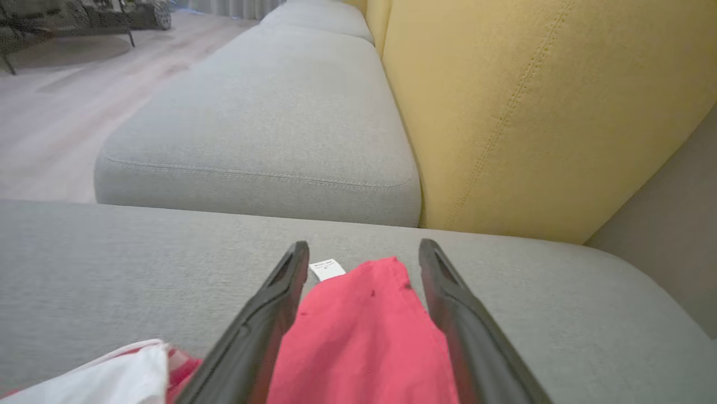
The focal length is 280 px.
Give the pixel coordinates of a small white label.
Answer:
[327, 270]

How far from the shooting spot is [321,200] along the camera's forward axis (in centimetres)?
42.8

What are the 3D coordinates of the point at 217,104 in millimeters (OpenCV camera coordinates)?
(-259, -176, 501)

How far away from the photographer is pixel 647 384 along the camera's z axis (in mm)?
219

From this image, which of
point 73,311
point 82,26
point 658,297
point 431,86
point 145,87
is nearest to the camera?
point 73,311

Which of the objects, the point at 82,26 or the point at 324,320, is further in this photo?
the point at 82,26

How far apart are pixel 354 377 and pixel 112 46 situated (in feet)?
7.366

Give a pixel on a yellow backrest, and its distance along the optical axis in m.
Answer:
(532, 112), 0.307 m

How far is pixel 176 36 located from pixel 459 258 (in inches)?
92.13

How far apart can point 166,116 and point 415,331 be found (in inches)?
20.17

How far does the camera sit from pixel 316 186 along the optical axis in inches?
16.63

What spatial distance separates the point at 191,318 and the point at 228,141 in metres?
0.302

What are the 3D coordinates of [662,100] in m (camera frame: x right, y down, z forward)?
(0.323, -0.106, 0.277)

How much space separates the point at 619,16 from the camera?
9.63 inches

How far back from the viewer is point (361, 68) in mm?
787

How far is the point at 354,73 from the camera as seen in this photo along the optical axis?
0.728 m

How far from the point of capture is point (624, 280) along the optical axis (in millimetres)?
328

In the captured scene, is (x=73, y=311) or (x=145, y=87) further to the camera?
(x=145, y=87)

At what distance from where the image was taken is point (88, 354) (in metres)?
0.173
